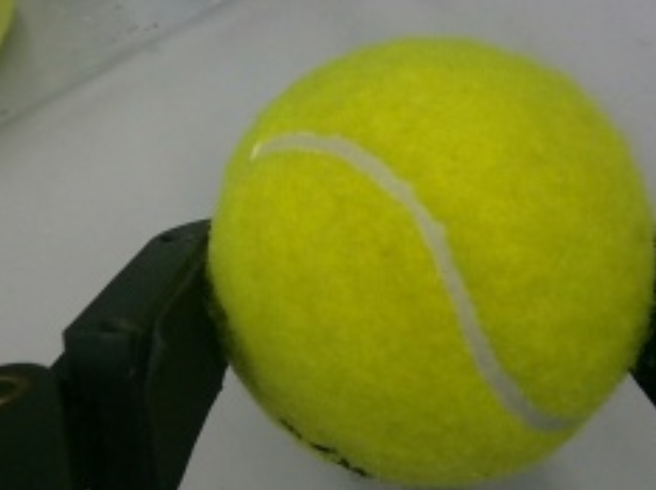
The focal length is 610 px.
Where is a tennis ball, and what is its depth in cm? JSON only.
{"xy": [432, 260], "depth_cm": 6.6}
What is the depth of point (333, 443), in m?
0.07
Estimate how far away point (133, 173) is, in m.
0.16
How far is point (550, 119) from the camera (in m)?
0.07
